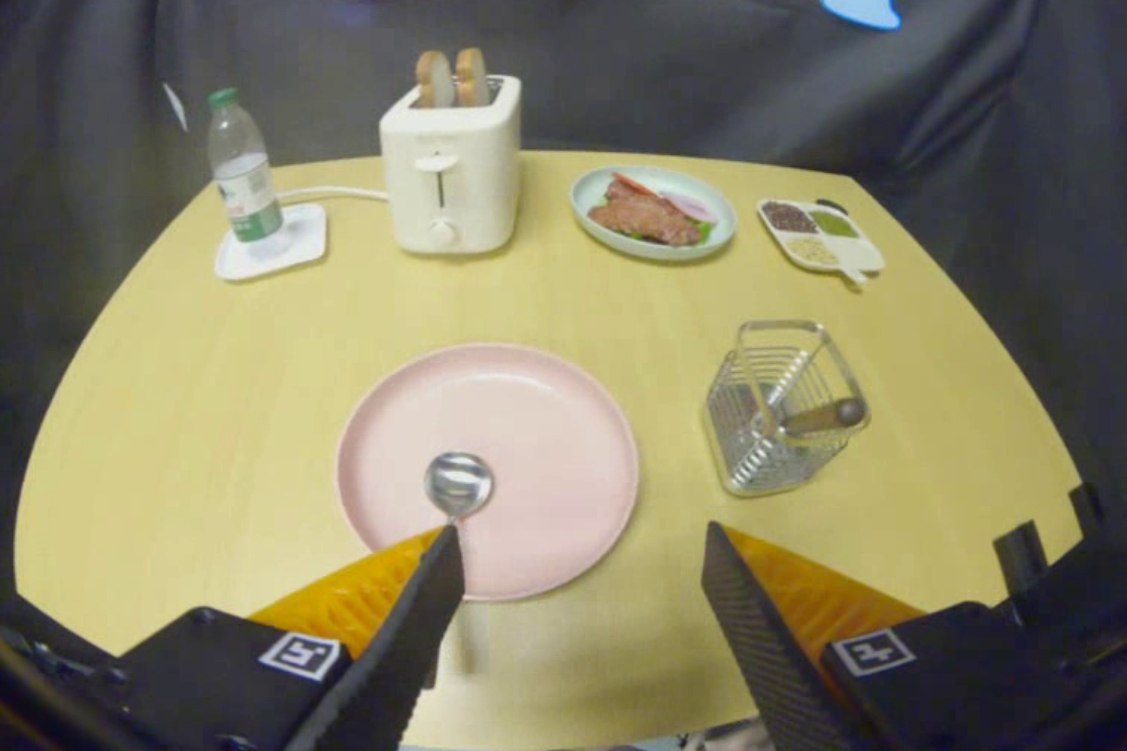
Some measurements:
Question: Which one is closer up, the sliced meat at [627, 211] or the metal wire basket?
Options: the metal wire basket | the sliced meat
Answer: the metal wire basket

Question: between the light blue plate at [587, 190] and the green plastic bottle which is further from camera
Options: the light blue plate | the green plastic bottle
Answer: the light blue plate

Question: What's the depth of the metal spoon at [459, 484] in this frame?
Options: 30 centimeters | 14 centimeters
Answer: 30 centimeters

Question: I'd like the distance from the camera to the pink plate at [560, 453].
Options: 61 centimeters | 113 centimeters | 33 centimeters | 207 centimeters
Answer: 33 centimeters

